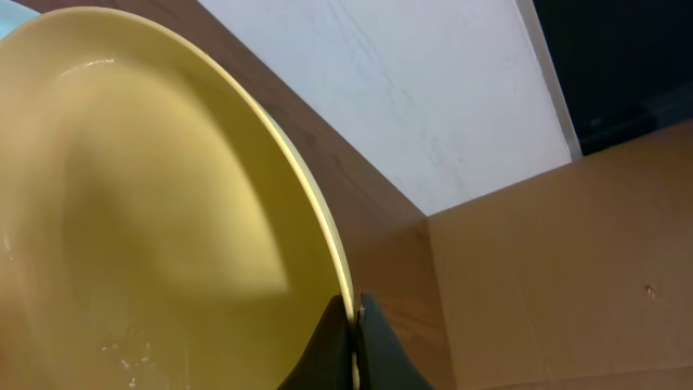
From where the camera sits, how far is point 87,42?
0.113 meters

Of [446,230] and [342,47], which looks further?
[446,230]

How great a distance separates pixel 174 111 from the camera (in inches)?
4.58

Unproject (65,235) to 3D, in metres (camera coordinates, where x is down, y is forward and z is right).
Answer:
(0.016, 0.135, -0.108)

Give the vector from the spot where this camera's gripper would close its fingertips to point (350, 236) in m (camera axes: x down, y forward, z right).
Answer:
(0.037, 0.495, 0.012)

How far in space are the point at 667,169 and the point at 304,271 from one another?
70.9 centimetres

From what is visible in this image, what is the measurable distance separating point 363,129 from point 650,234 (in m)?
0.505

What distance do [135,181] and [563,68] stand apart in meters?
0.672

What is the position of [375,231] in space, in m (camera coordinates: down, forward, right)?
(0.072, 0.673, 0.061)

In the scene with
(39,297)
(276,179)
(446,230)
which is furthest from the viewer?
(446,230)

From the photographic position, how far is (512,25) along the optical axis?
1.773 ft

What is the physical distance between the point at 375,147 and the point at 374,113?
0.093m

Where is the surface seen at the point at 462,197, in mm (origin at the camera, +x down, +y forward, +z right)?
(10, 860, 293)

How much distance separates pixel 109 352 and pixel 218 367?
4.6 centimetres

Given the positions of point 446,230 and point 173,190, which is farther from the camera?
point 446,230

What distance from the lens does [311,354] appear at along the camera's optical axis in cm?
6.4

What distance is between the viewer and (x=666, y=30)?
21.04 inches

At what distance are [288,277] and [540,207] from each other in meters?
0.700

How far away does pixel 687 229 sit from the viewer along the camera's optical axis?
51.0 cm

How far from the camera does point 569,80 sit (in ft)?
1.968

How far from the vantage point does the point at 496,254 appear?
0.702m

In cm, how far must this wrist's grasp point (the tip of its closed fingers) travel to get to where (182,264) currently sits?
6.7

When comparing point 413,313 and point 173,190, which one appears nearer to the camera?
point 173,190

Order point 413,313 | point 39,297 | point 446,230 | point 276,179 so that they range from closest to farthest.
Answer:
1. point 276,179
2. point 39,297
3. point 413,313
4. point 446,230

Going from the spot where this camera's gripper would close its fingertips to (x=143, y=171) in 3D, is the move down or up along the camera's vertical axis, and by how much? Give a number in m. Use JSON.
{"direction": "up", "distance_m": 0.043}

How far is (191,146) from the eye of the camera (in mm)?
118

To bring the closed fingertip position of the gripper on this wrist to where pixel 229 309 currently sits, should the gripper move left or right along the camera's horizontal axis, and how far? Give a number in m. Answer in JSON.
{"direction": "left", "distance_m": 0.040}
